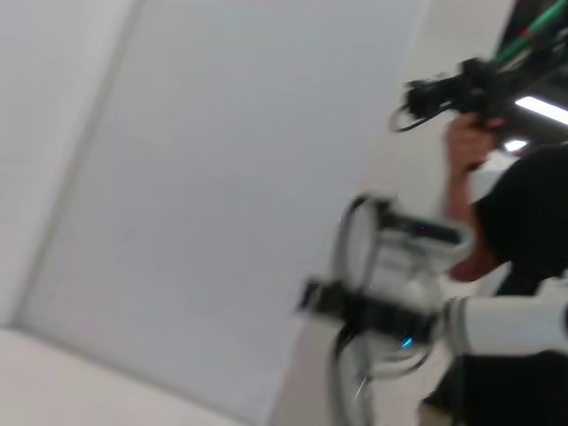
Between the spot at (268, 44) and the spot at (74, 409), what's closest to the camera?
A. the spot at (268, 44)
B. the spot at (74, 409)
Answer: B
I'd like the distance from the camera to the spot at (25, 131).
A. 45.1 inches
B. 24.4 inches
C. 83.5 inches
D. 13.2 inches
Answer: B
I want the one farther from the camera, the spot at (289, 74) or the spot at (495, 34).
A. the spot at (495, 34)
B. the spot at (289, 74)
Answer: A
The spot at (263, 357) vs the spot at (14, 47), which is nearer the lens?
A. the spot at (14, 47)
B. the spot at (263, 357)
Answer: A
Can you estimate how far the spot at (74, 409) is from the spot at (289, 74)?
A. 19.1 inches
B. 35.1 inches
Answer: A
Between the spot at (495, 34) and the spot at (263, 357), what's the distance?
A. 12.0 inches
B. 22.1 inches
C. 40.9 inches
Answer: C
